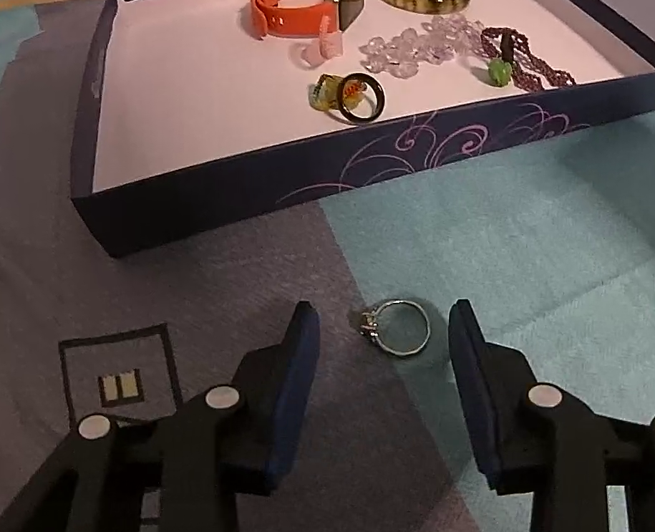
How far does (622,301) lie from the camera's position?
0.133 meters

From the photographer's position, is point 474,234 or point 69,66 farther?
point 69,66

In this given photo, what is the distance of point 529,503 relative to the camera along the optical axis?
103 mm

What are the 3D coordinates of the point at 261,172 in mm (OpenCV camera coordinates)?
(-21, -29, 138)

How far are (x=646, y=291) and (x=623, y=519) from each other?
0.086 m

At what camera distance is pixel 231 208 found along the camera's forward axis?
146mm

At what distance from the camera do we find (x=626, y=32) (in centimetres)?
19.6

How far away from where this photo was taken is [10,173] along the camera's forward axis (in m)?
0.169

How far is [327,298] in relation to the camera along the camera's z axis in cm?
14.0

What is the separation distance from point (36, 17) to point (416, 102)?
1.033 feet

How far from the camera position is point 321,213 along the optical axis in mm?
157

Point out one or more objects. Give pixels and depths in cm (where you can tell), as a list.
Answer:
- shallow navy box lid (207,200): 13.9 cm
- pale pink ring (323,47)
- small yellow-green ring (327,93)
- stone setting (396,326): 13.5 cm
- clear crystal bead bracelet (422,46)
- dark purple beaded strand (536,66)

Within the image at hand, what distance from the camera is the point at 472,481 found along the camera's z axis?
0.108 metres

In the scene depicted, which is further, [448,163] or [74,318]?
[448,163]

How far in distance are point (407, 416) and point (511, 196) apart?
95 millimetres

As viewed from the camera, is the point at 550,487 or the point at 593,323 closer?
the point at 550,487

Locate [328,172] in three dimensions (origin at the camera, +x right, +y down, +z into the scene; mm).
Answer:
(0, -32, 148)

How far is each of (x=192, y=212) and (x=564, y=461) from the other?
12.7cm
